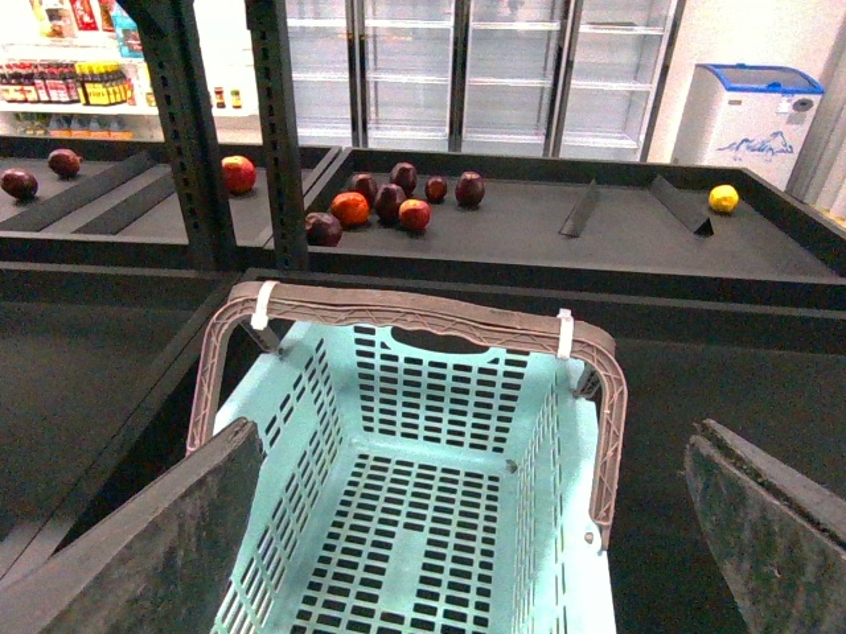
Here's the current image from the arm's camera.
### How far is the handle at pixel (336,307) beyond where the jaws currently end, along the gripper axis? Tell me briefly.
Close to 241 mm.

### How far apart sideways are the gripper tips and the handle at pixel (336,307), and in what direction? Tell me briefly.
About 67 mm left, I think.

